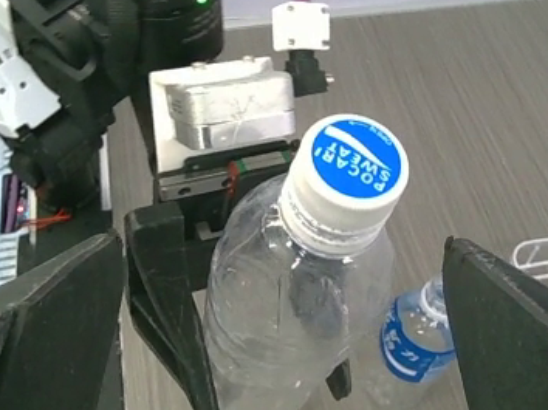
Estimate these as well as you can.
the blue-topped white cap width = 1.1 inches
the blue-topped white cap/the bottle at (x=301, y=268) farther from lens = The bottle
